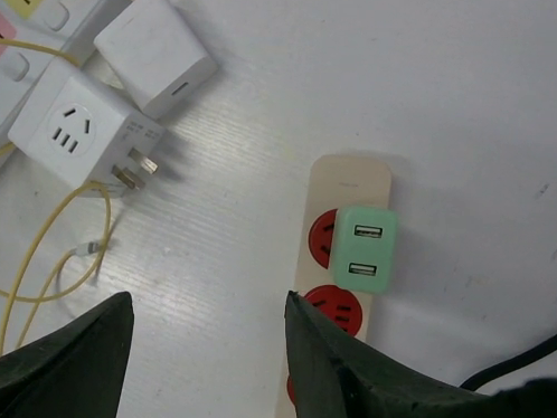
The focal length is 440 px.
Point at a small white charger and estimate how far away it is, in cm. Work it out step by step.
Location: (158, 58)
Opposite edges: (120, 78), (188, 27)
Apparent size = √((188 - 120)² + (78 - 27)²) = 85 px
Actual size ≈ 5.1 cm
Depth = focal length · actual size / apparent size = 440 · 5.1 / 85 = 26.4 cm
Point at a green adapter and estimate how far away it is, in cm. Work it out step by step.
Location: (366, 229)
Opposite edges: (357, 291), (368, 207)
Apparent size = √((368 - 357)² + (291 - 207)²) = 85 px
Actual size ≈ 4.0 cm
Depth = focal length · actual size / apparent size = 440 · 4.0 / 85 = 20.7 cm
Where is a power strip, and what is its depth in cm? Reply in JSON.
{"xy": [343, 181], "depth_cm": 25.1}
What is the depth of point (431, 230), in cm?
27.0
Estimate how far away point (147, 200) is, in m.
0.307
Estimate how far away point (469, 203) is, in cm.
26.4
